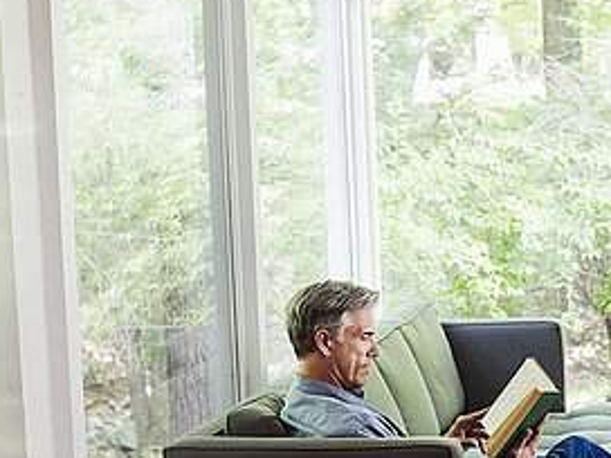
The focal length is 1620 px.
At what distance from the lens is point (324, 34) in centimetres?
604

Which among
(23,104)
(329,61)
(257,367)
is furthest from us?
(329,61)

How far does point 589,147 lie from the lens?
631 centimetres

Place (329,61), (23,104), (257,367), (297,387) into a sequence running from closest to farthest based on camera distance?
(23,104), (297,387), (257,367), (329,61)

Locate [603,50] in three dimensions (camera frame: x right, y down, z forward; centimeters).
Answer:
(116, -70, 626)

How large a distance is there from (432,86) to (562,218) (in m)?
0.74

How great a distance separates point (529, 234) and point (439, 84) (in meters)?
0.70

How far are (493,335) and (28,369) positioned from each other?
2.78 m

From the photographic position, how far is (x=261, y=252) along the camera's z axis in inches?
198

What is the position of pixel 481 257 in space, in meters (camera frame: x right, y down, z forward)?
(0.70, 0.11, 6.40)

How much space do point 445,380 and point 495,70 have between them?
1.38 metres

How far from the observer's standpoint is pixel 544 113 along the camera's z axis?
6.33 metres

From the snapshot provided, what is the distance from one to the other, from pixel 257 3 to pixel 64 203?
176 centimetres

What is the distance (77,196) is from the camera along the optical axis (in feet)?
12.5

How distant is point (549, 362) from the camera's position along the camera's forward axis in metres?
5.85

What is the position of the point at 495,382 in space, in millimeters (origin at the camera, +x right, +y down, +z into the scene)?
(689, 559, 5850)

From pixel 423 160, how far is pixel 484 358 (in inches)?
37.1

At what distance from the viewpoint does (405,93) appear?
6.42 metres

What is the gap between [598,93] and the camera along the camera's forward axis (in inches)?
247

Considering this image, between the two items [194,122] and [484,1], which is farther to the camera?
[484,1]

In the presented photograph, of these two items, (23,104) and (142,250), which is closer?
(23,104)

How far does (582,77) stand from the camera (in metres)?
6.29

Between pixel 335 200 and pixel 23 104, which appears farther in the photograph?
pixel 335 200
